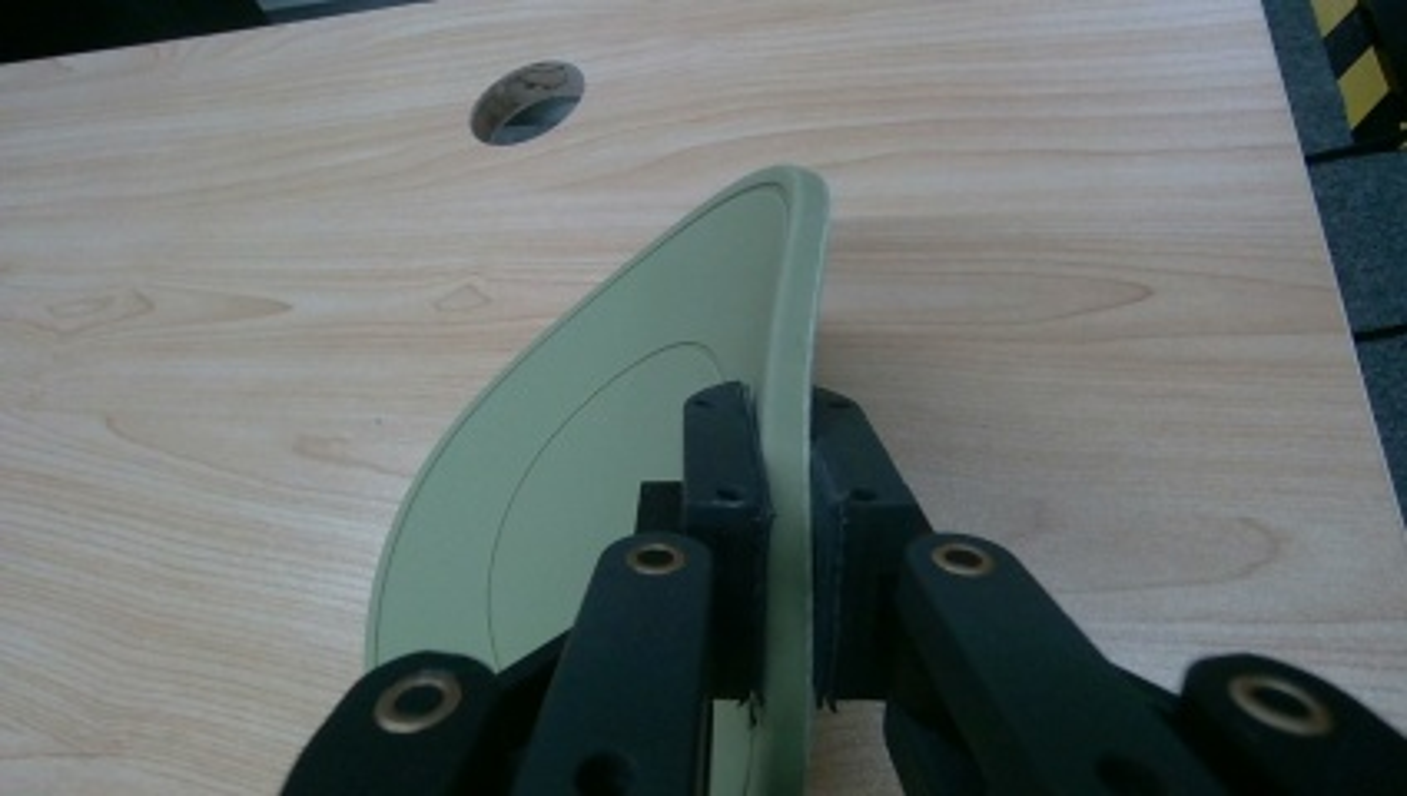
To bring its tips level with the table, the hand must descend 0.06 m.
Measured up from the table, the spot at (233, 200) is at 0.00 m.
